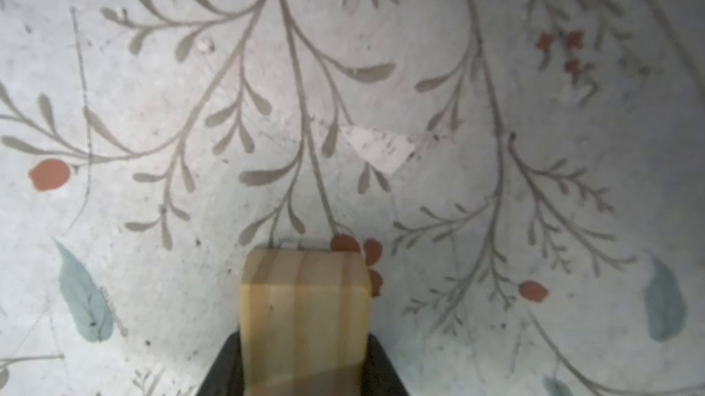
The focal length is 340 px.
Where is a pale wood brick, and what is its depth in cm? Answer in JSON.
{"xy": [304, 299], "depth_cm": 7.3}
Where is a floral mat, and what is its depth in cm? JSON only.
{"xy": [47, 74], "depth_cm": 7.7}
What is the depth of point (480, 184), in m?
0.082
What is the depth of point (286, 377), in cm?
7.7
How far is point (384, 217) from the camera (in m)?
0.085
